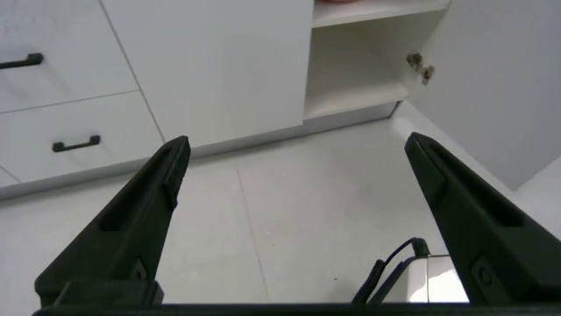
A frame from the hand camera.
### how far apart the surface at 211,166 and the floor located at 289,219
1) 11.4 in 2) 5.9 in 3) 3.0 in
1

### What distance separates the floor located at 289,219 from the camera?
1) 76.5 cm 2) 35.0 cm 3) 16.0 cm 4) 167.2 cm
1

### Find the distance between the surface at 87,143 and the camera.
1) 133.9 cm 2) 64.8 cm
2

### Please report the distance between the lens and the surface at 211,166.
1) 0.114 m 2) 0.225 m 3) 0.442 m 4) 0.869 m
4

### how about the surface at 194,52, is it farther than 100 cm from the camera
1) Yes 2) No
2

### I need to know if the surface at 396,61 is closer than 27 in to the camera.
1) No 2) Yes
1

